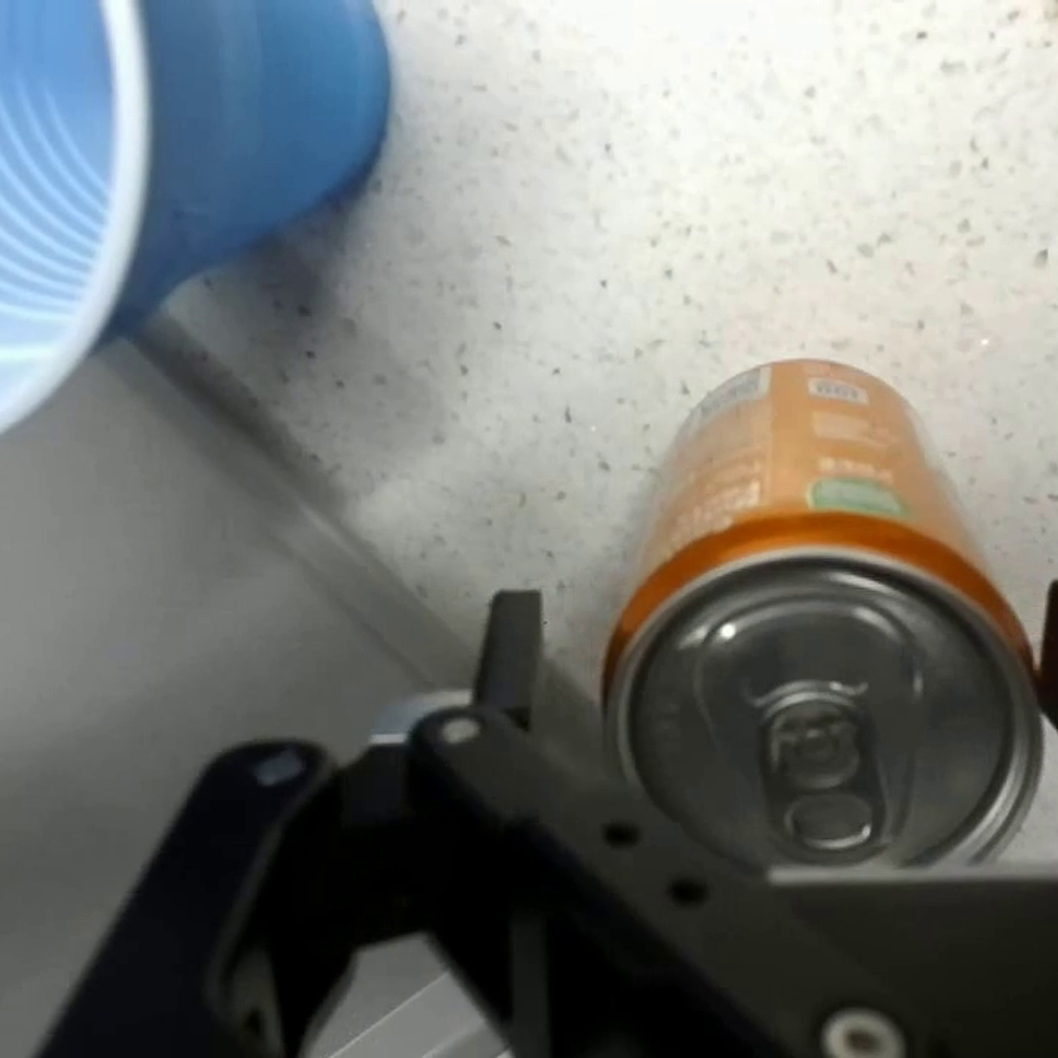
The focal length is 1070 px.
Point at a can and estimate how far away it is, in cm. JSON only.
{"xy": [825, 729], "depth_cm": 14.3}
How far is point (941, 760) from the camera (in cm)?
14.4
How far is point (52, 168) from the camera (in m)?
0.195
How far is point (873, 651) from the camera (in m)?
0.140
